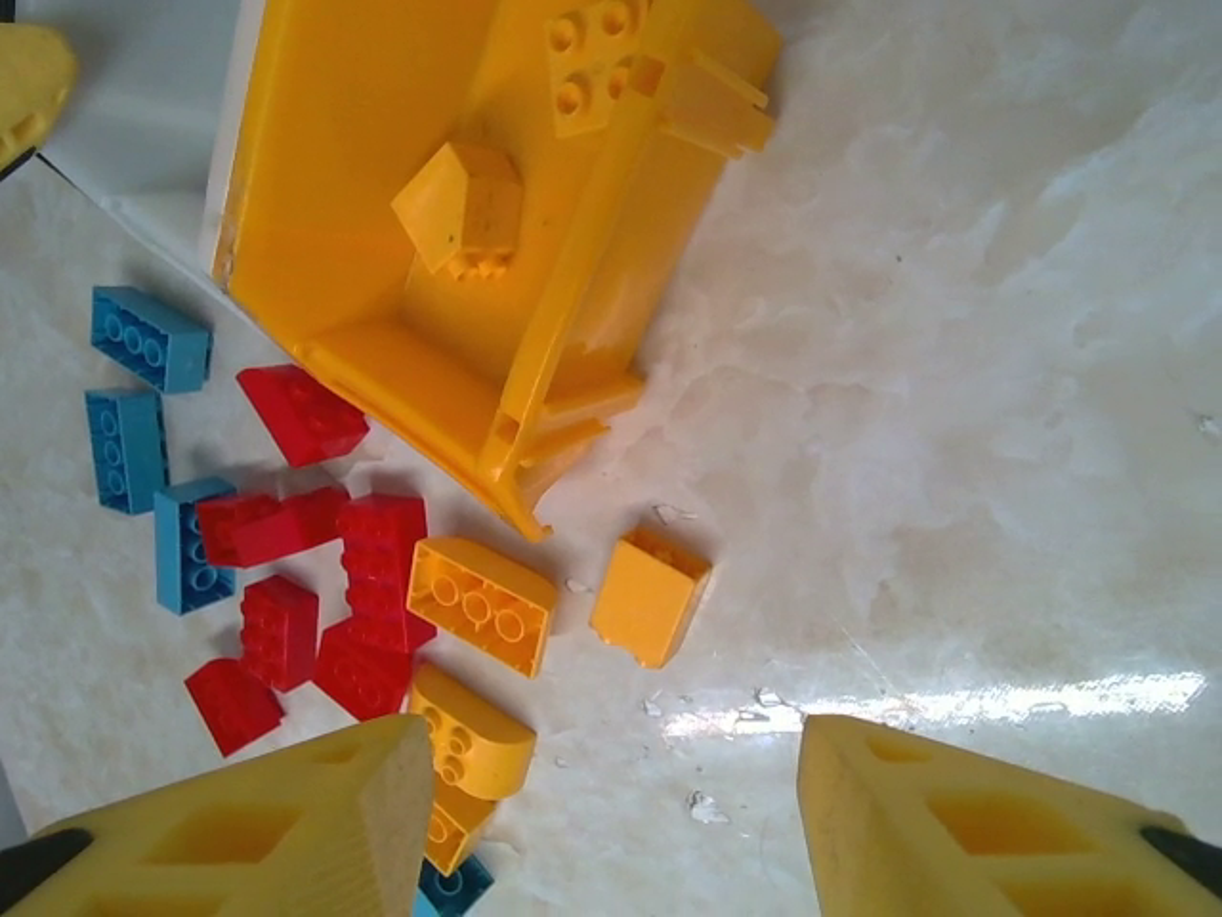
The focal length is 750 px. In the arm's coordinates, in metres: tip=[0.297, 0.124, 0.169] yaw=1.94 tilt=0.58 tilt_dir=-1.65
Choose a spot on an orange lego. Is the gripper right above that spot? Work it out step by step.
Orange lego: at (655, 577)
Going straight down, the gripper lands at: (876, 486)
Error right in the image: about -0.066 m
Error up in the image: about -0.035 m
Image right, in the arm's axes = (cos(yaw), sin(yaw)) = (cos(1.94), sin(1.94)) = (-0.361, 0.933)
Image up, in the arm's axes = (-sin(yaw), cos(yaw)) = (-0.933, -0.361)
Move = error right * image right + error up * image up = -0.066 * (-0.361, 0.933) + (-0.035) * (-0.933, -0.361) = (0.056, -0.049) m
Goal = tip + move = (0.297, 0.124) + (0.056, -0.049) = (0.353, 0.075) m
Length of the move = sqrt(0.056^2 + (-0.049)^2) = 0.074 m
Lined up (within 0.02 m)? 0.074 >= 0.02, so no
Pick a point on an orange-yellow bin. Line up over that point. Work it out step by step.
Orange-yellow bin: at (468, 377)
Going straight down, the gripper lands at: (876, 486)
Error right in the image: about -0.148 m
Error up in the image: about 0.028 m
Image right, in the arm's axes = (cos(yaw), sin(yaw)) = (cos(1.94), sin(1.94)) = (-0.361, 0.933)
Image up, in the arm's axes = (-sin(yaw), cos(yaw)) = (-0.933, -0.361)
Move = error right * image right + error up * image up = -0.148 * (-0.361, 0.933) + 0.028 * (-0.933, -0.361) = (0.027, -0.148) m
Goal = tip + move = (0.297, 0.124) + (0.027, -0.148) = (0.324, -0.024) m
Length of the move = sqrt(0.027^2 + (-0.148)^2) = 0.150 m
Lined up before moving (within 0.02 m)? 0.150 >= 0.02, so no
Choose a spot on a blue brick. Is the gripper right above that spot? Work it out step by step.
Blue brick: at (146, 335)
Going straight down, the gripper lands at: (876, 486)
Error right in the image: about -0.334 m
Error up in the image: about 0.042 m
Image right, in the arm's axes = (cos(yaw), sin(yaw)) = (cos(1.94), sin(1.94)) = (-0.361, 0.933)
Image up, in the arm's axes = (-sin(yaw), cos(yaw)) = (-0.933, -0.361)
Move = error right * image right + error up * image up = -0.334 * (-0.361, 0.933) + 0.042 * (-0.933, -0.361) = (0.081, -0.327) m
Goal = tip + move = (0.297, 0.124) + (0.081, -0.327) = (0.378, -0.203) m
Length of the move = sqrt(0.081^2 + (-0.327)^2) = 0.337 m
Lined up (within 0.02 m)? 0.337 >= 0.02, so no
